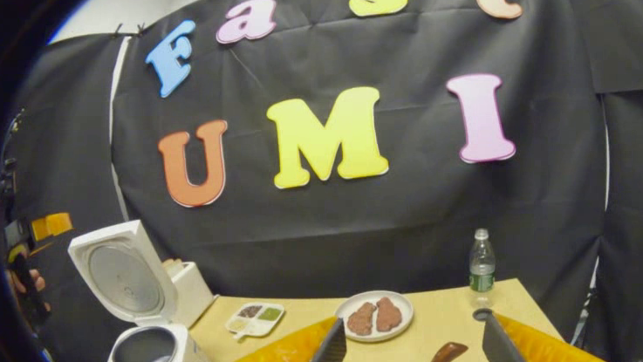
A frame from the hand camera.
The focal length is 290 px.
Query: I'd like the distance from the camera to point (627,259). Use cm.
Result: about 44 centimeters
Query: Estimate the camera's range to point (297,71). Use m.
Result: about 0.86 meters
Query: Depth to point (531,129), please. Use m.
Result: about 0.67 meters
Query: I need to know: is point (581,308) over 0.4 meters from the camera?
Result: yes
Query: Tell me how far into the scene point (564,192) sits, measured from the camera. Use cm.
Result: about 64 centimeters
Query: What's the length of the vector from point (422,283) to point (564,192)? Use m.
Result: about 0.58 meters
